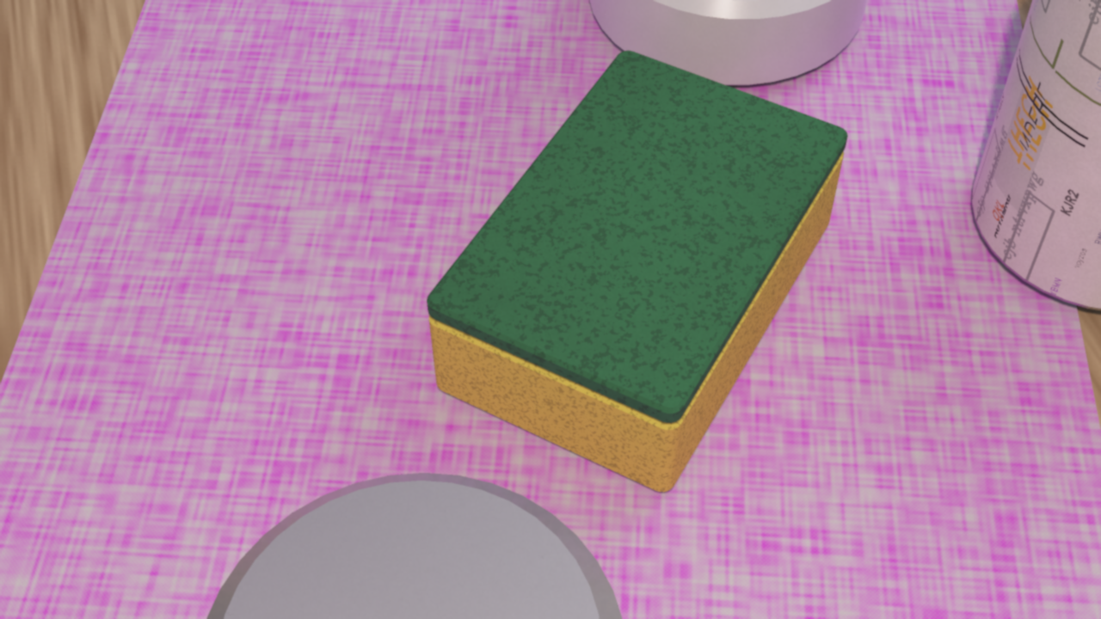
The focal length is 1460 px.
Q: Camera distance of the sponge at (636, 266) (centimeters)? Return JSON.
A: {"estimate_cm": 37.4}
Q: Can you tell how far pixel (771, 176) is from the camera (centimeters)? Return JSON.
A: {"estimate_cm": 39.4}
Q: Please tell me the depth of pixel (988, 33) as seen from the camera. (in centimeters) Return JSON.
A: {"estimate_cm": 48.7}
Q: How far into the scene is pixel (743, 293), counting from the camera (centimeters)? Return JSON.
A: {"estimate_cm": 36.8}
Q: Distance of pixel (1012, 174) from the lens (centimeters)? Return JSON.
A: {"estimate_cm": 40.0}
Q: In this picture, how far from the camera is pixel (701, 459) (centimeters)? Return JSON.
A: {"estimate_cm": 38.3}
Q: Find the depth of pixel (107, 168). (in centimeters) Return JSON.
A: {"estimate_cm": 45.1}
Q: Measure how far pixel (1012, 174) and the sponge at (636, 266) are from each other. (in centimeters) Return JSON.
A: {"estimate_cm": 11.1}
